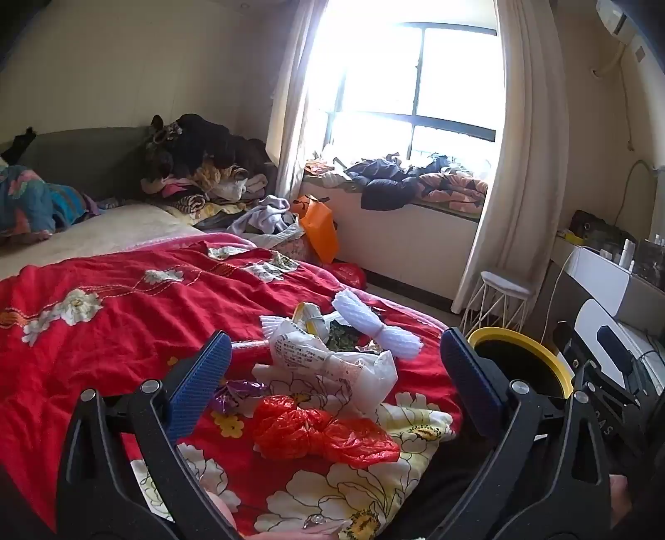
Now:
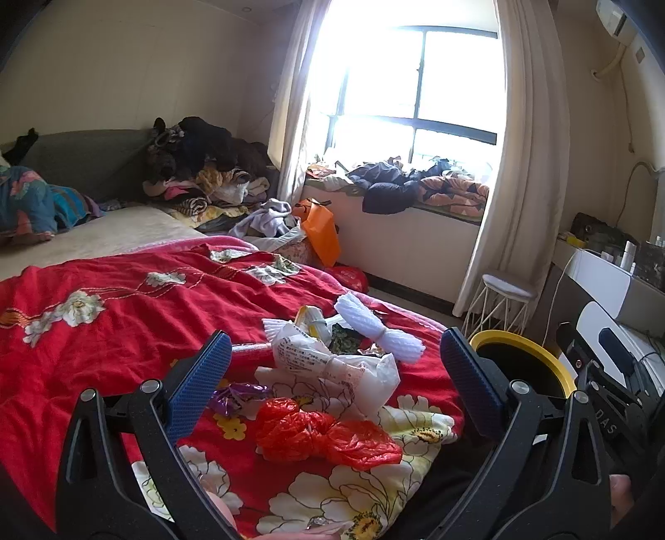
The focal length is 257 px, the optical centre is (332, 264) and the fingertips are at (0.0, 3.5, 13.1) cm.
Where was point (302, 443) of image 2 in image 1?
[300, 441]
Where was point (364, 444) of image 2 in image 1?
[361, 441]
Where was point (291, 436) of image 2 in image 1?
[288, 434]
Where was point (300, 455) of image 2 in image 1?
[297, 453]
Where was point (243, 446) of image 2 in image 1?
[241, 444]
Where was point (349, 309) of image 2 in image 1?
[347, 306]
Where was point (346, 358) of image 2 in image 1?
[343, 355]
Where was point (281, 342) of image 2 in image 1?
[278, 339]
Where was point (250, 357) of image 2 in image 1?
[248, 354]
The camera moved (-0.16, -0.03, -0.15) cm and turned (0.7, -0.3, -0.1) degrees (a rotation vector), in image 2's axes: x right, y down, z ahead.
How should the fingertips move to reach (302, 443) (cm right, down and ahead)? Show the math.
Same point in image 1: (300, 441)
Lens distortion: too large to triangulate
Depth ≈ 18.3 cm
Right of the camera ≈ -2.6 cm
Down from the camera ≈ 15.7 cm
From the fingertips = (right, down, depth) - fingertips = (-2.6, 15.7, 18.3) - (0.0, 3.5, 13.1) = (-2.6, 12.2, 5.2) cm
Between the fingers? no
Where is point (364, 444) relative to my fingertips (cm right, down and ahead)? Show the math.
Same point in image 1: (361, 441)
Lens distortion: too large to triangulate
Depth ≈ 20.3 cm
Right of the camera ≈ 3.1 cm
Down from the camera ≈ 17.5 cm
From the fingertips = (right, down, depth) - fingertips = (3.1, 17.5, 20.3) - (0.0, 3.5, 13.1) = (3.1, 14.0, 7.2) cm
Between the fingers? no
